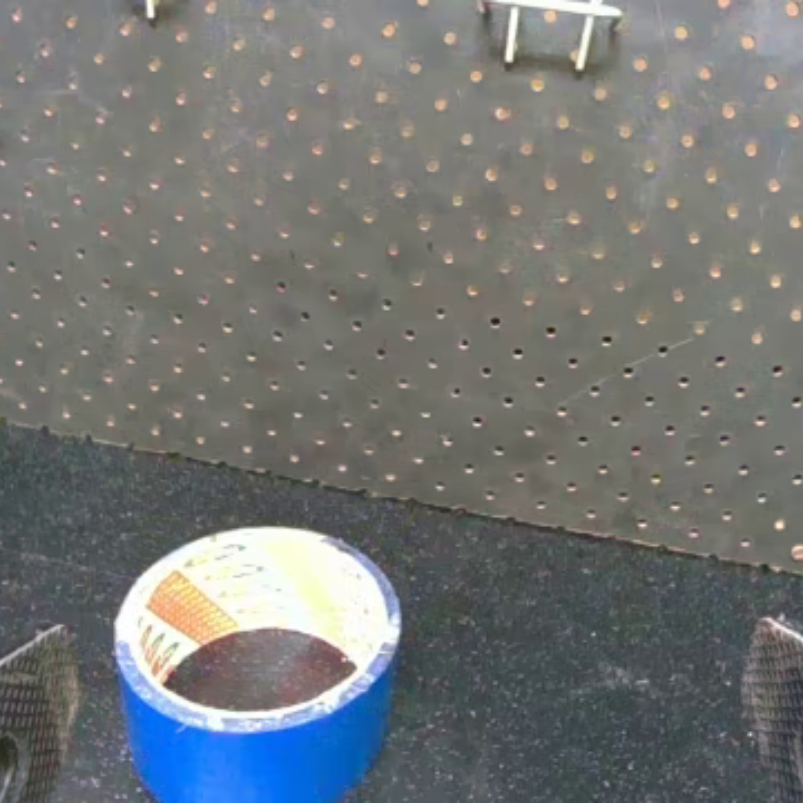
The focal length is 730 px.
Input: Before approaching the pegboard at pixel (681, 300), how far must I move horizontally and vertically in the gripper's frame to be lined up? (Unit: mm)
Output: 113 mm right, then 36 mm down
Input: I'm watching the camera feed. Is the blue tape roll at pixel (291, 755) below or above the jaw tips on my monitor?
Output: Below
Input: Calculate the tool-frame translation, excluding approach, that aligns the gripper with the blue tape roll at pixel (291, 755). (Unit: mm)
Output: 36 mm left, then 112 mm down
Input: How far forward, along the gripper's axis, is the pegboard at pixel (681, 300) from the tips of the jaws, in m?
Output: 0.233 m
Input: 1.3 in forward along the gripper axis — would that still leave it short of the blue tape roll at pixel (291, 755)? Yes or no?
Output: Yes
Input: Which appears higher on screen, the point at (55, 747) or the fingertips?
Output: The fingertips
